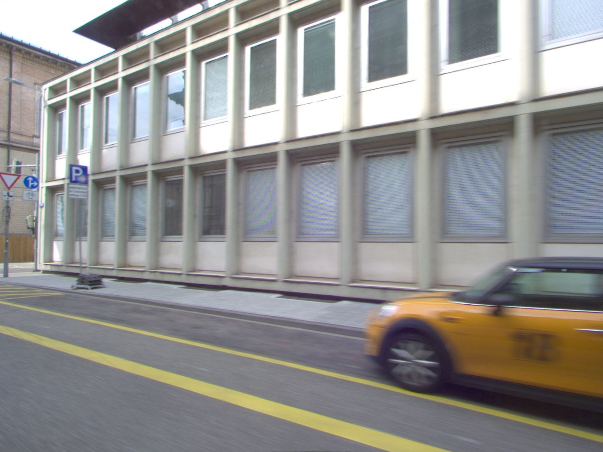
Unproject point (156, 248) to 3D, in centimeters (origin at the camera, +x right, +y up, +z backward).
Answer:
(-524, -79, -1352)

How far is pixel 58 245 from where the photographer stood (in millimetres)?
17483

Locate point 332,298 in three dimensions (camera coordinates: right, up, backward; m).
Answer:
(0.81, -1.80, -9.49)

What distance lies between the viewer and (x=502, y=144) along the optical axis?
25.3 feet

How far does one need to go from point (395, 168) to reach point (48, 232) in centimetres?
1671

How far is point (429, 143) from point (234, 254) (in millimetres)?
6347

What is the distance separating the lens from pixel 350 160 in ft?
30.5

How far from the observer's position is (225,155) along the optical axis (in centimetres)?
1154

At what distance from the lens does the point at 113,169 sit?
50.4 feet

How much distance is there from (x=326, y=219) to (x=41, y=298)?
7.80 metres

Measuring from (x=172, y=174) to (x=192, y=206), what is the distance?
1.74 m

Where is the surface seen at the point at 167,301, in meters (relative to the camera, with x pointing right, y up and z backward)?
(-3.35, -1.82, -9.28)

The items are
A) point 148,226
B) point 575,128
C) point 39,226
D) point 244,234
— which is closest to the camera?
point 575,128

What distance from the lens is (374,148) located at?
927 cm

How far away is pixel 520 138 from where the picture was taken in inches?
284

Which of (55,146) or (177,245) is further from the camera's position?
(55,146)

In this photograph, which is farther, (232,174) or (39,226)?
(39,226)

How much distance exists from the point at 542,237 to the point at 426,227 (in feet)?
7.21

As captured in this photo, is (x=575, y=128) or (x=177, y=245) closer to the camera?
(x=575, y=128)

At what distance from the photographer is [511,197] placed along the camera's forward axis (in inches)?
298

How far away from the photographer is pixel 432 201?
827cm

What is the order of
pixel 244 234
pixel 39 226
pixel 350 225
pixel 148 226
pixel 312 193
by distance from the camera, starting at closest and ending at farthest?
pixel 350 225 < pixel 312 193 < pixel 244 234 < pixel 148 226 < pixel 39 226

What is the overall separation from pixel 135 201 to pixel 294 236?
24.7ft
